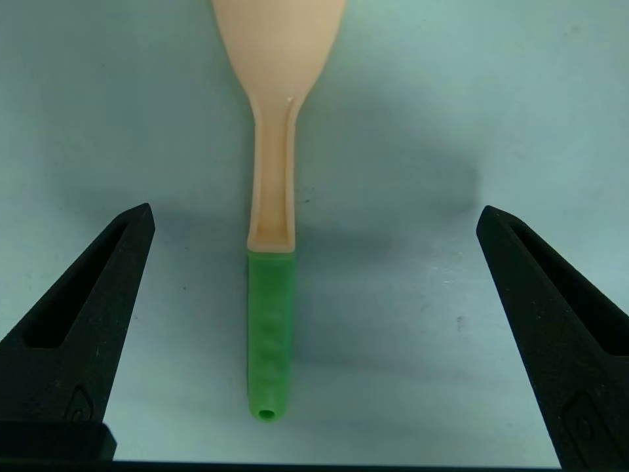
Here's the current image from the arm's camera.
From the viewpoint of this photo, the spot at 504,285 is 108 millimetres away.
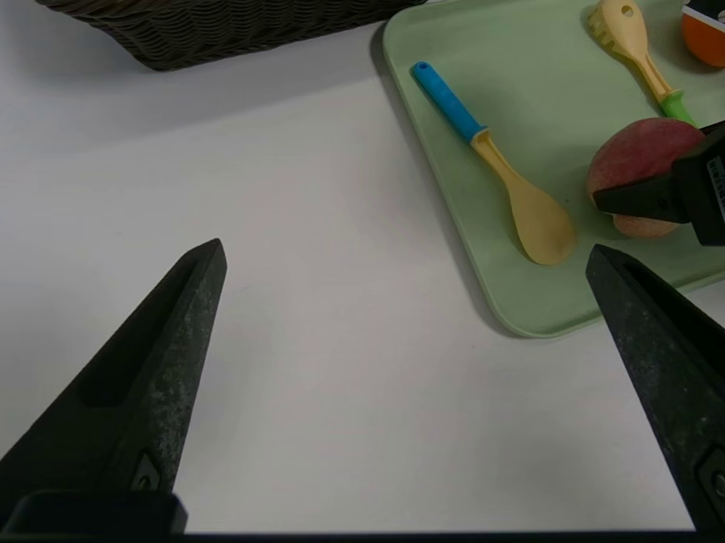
From the viewpoint of this photo, the spot at 584,44 is 390 millimetres away.
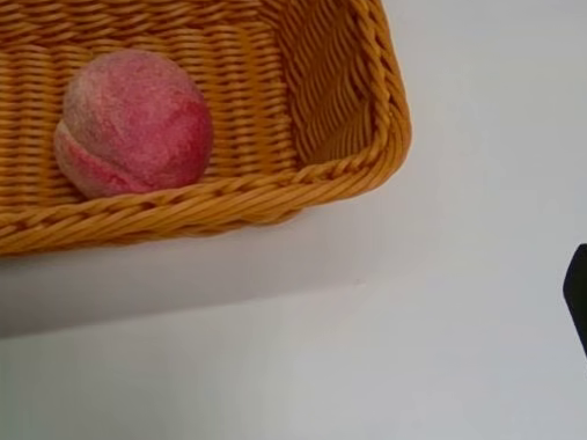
From the viewpoint of this photo, the spot at 455,196 is 417 millimetres away.
